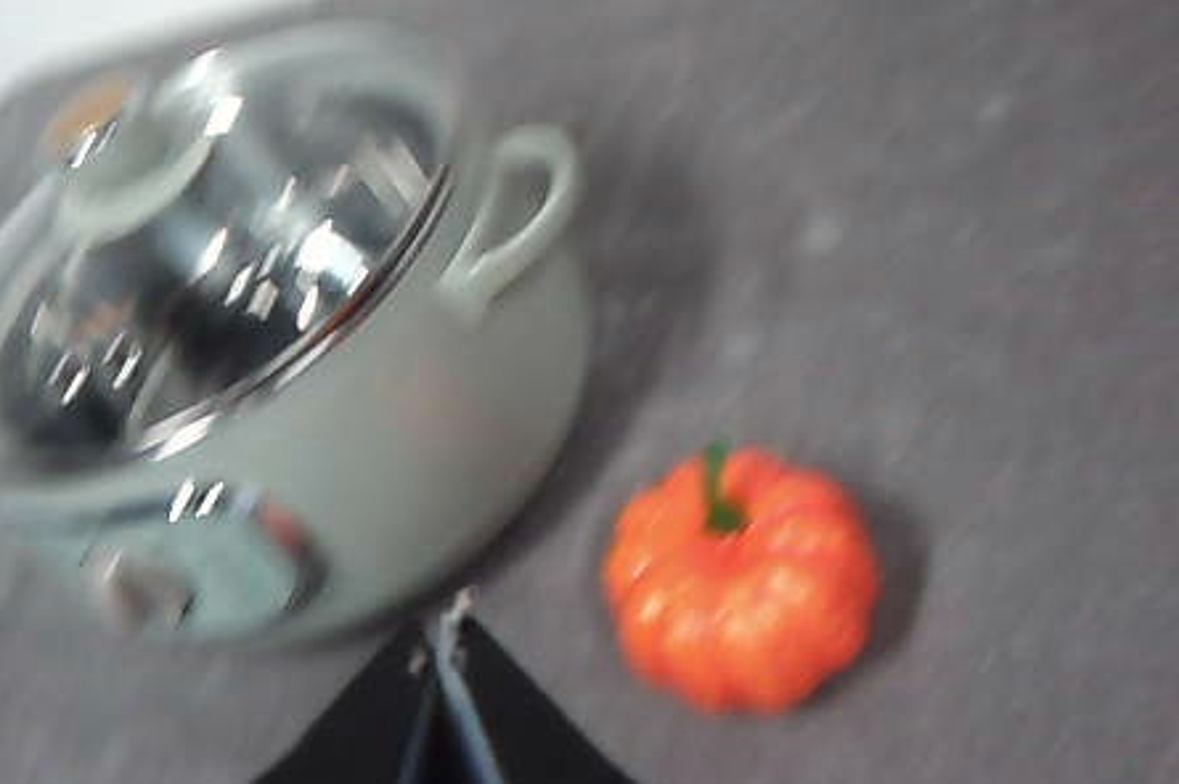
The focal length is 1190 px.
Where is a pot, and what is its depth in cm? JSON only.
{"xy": [340, 258], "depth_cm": 55.6}
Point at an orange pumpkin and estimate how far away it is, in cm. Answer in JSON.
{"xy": [740, 576], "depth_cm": 35.1}
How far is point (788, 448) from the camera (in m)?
0.435
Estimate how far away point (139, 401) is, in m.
0.554
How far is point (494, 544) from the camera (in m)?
0.470
